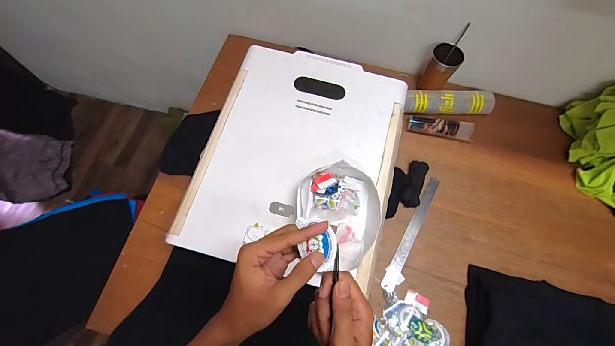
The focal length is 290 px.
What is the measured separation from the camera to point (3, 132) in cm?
158.2

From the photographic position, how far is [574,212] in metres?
0.774

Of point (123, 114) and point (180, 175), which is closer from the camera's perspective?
point (180, 175)

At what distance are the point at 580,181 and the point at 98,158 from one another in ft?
6.929

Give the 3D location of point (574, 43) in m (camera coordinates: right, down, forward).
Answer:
(0.713, -0.347, 0.770)

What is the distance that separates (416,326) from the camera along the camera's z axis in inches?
25.82

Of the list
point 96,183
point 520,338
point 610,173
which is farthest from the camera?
point 96,183

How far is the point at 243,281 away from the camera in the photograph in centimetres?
30.7

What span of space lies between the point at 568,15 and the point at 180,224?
1.088 metres

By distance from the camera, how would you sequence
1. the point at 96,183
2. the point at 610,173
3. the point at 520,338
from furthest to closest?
1. the point at 96,183
2. the point at 610,173
3. the point at 520,338

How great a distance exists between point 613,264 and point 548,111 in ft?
1.455

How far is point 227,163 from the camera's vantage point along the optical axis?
0.613 m

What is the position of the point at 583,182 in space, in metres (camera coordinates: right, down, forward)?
(0.750, 0.024, 0.784)

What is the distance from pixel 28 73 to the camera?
180.9 centimetres

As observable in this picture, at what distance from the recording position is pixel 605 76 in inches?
30.06

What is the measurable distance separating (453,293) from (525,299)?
15.8cm

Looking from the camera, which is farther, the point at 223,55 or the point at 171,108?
the point at 171,108

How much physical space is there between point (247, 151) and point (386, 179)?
0.991 feet

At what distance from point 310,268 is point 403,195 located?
1.680ft

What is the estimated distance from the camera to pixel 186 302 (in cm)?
59.4

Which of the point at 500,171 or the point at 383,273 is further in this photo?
the point at 500,171

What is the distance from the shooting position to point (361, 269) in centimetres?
54.9

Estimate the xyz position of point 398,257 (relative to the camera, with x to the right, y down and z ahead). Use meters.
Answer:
(0.226, 0.209, 0.718)
